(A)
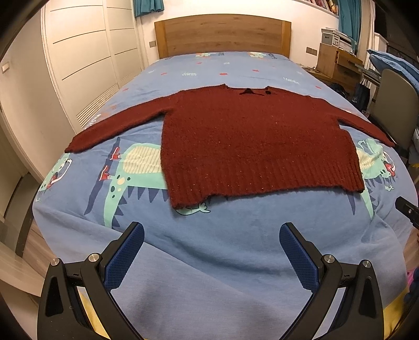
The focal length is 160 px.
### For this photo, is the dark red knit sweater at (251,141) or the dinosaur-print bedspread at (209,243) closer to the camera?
the dinosaur-print bedspread

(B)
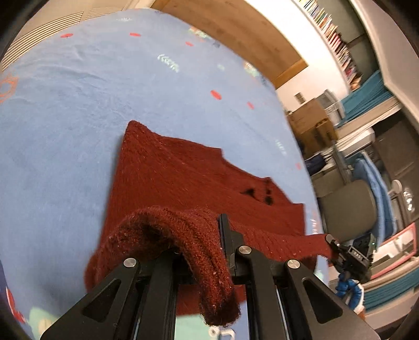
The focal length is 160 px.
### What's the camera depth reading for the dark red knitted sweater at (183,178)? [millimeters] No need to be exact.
250 mm

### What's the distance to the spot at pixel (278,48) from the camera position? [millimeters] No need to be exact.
1157 mm

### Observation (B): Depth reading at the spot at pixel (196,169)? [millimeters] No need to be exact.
287 mm

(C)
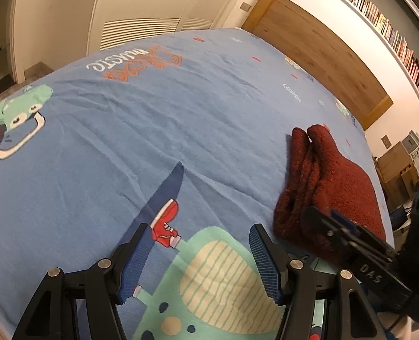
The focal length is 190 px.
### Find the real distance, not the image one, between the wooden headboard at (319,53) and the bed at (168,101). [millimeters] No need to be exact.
1779 mm

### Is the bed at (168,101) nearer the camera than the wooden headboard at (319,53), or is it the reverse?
the bed

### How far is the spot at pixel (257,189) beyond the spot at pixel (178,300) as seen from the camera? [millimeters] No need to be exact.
111 mm

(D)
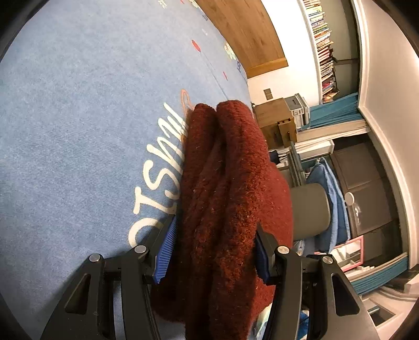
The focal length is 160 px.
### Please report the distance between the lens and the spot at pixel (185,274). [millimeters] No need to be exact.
105 mm

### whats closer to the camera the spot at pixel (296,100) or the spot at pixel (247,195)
the spot at pixel (247,195)

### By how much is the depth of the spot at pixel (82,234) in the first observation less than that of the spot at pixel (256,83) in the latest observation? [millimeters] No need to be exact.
1464 mm

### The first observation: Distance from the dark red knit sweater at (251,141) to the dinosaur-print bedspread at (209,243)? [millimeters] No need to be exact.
213 mm

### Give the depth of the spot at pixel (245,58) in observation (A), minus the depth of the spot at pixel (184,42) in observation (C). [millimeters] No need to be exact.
604 mm

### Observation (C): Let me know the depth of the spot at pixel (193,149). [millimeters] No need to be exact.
251 mm

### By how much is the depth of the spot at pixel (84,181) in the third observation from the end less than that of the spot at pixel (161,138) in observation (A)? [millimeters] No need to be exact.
187 mm

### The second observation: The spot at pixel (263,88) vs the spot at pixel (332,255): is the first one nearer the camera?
no

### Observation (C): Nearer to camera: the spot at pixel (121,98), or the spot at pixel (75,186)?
the spot at pixel (75,186)

